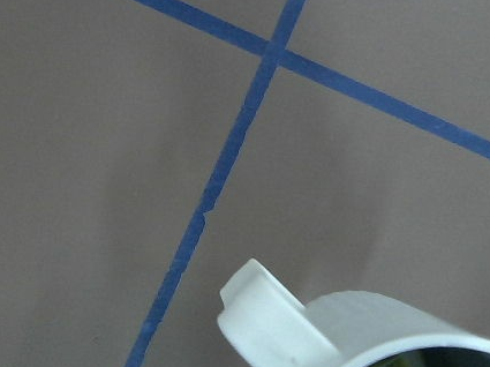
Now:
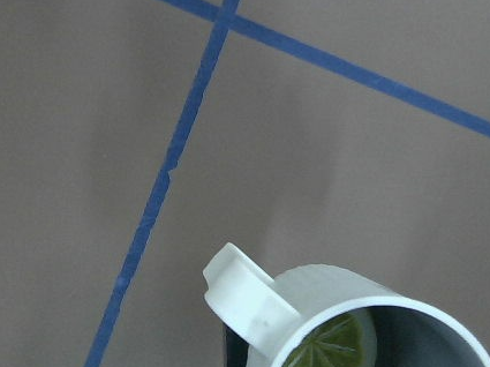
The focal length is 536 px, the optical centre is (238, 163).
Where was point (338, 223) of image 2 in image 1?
[386, 278]
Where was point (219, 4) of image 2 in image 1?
[269, 37]
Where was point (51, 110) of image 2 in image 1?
[82, 144]
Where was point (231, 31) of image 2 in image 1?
[279, 67]
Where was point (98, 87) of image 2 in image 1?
[133, 122]
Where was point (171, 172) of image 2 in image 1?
[206, 214]
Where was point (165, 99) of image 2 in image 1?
[204, 138]
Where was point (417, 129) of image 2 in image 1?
[482, 181]
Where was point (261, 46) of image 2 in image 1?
[311, 84]
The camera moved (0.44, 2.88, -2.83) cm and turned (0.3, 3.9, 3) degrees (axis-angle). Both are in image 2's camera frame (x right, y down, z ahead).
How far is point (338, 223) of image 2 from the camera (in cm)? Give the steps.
In image 1: (386, 278)
Lens distortion: small
With the camera's turn undone = (386, 278) rotated by (-0.3, -3.9, -3) degrees = (353, 272)
Parallax in y = 272 - 223 = 49 px
Pixels from centre = 272 - 163 = 109 px
Depth = (focal length · move down - pixels from centre · move ahead) / parallax = (536 · 2.88 - 109 · (-2.83)) / 49 = (1543.68 - (-308.47)) / 49 = 1852.15 / 49 = 37.8 cm
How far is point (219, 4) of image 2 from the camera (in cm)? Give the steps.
In image 1: (269, 37)
Lens distortion: small
With the camera's turn undone = (269, 37) rotated by (-0.3, -3.9, -3) degrees = (226, 40)
Parallax in y = 40 - 4 = 36 px
Pixels from centre = 40 - 163 = -123 px
Depth = (focal length · move down - pixels from centre · move ahead) / parallax = (536 · 2.88 - (-123) · (-2.83)) / 36 = (1543.68 - 348.09) / 36 = 1195.59 / 36 = 33.2 cm
